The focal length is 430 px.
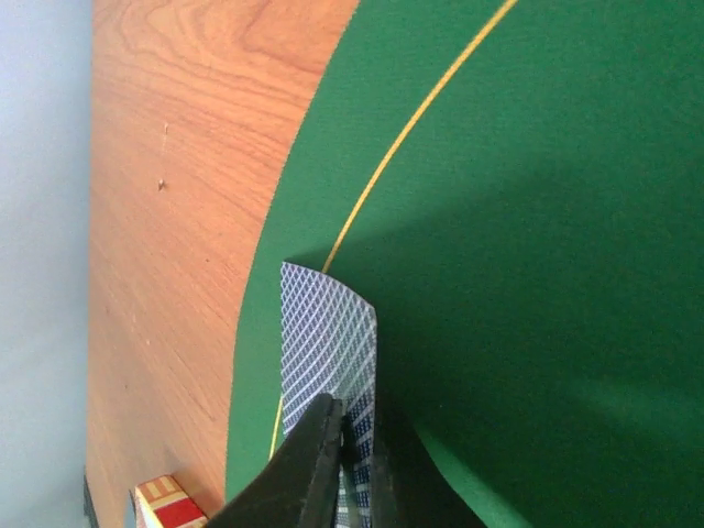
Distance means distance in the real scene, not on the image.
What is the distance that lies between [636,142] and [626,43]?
0.050 ft

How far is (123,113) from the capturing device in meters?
0.303

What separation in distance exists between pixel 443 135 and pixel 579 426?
6.1cm

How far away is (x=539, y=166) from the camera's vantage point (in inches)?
2.98

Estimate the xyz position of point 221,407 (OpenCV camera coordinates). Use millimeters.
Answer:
(-60, 66, 196)

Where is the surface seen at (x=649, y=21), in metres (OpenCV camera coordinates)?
(0.043, -0.035, 0.062)

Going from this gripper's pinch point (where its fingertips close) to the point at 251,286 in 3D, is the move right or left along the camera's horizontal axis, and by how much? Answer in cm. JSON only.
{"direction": "left", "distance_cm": 3.8}

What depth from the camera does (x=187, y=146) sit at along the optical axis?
0.211 m

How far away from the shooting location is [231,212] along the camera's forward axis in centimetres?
17.7

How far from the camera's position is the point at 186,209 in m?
0.216

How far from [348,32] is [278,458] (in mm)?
103

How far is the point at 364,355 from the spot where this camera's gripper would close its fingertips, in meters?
0.015

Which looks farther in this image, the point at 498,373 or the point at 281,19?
the point at 281,19

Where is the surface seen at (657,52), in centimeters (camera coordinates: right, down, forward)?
(4.4, -3.1, 6.2)

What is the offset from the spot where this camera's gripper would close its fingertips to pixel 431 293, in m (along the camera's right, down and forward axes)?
(0.017, -0.027, 0.001)

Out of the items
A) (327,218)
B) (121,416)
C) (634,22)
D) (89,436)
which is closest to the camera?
(634,22)

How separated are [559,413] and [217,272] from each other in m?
0.152

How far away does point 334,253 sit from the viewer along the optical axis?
0.396ft

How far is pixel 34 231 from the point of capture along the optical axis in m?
0.446

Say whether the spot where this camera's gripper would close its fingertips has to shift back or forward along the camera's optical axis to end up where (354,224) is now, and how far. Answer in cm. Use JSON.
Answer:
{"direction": "forward", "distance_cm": 1.9}

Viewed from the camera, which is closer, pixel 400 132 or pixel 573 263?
pixel 573 263

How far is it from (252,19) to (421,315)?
4.98 inches

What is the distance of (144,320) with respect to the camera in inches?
11.45

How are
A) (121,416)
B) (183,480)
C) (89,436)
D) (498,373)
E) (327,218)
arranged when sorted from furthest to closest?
(89,436), (121,416), (183,480), (327,218), (498,373)

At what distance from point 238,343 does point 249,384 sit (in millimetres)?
16

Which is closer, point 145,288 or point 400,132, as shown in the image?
point 400,132

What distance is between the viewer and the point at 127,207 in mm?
310
